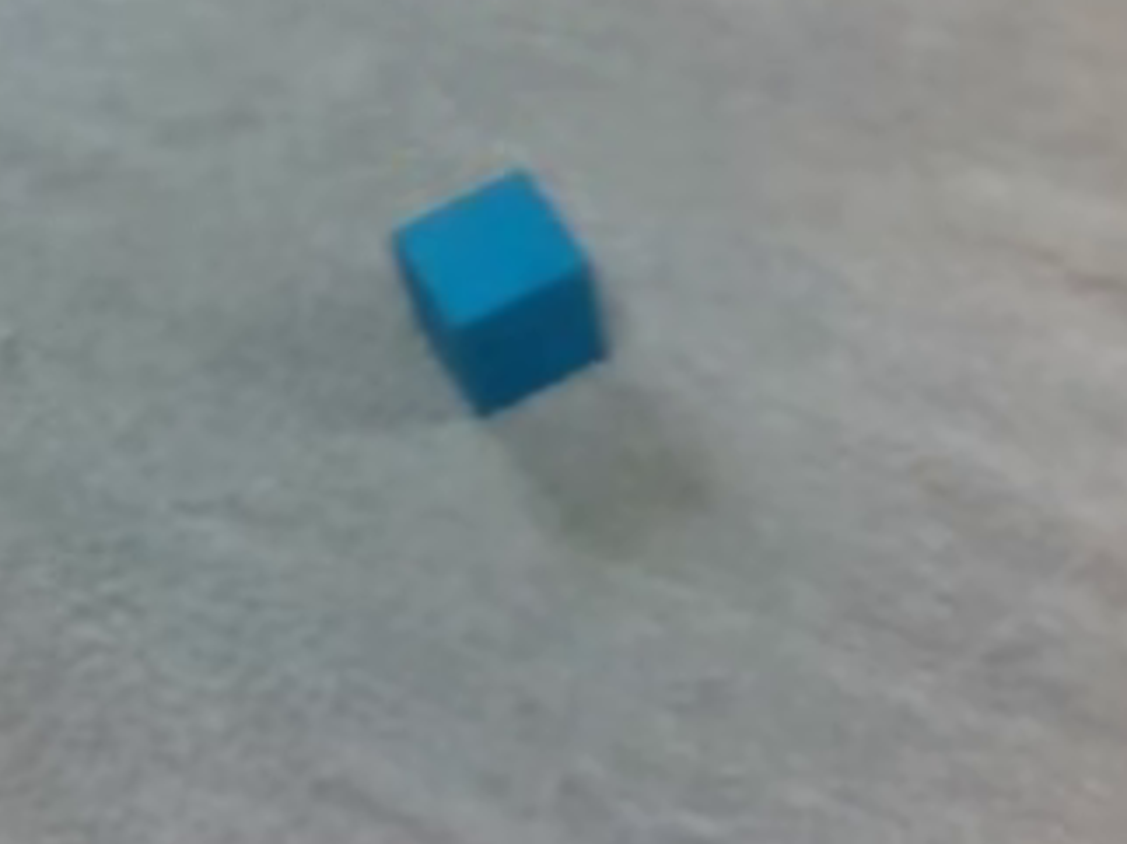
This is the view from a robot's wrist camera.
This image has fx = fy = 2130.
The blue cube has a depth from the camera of 54.8 cm.
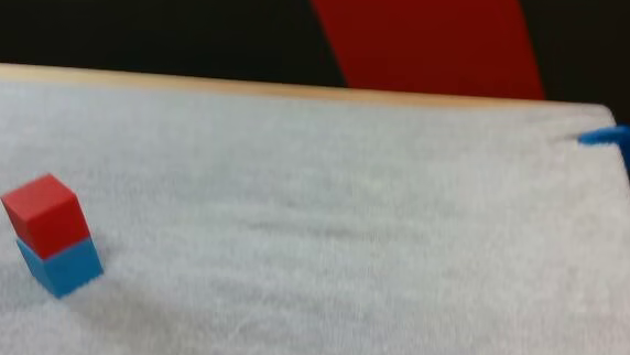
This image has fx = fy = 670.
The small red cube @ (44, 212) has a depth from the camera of 47.4 cm.
